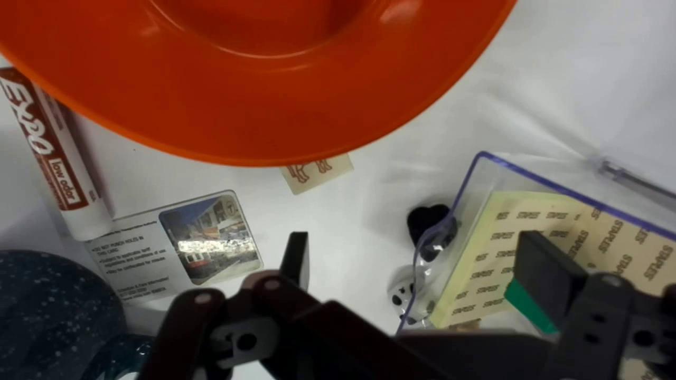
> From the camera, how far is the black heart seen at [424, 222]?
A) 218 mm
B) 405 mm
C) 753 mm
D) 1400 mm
A) 218 mm
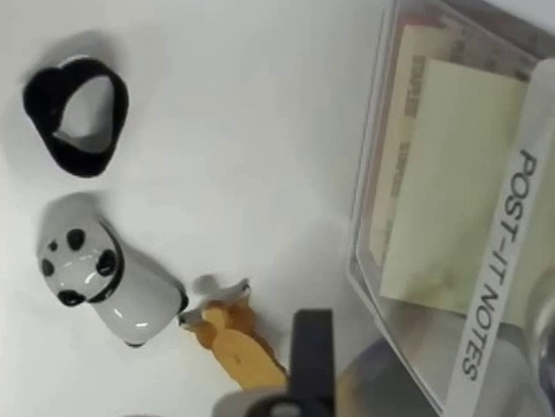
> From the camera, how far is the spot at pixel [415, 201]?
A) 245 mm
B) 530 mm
A) 245 mm
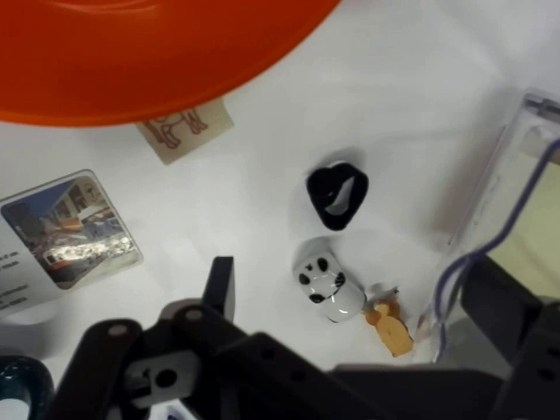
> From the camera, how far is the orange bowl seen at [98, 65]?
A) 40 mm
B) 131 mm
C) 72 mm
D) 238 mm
B) 131 mm
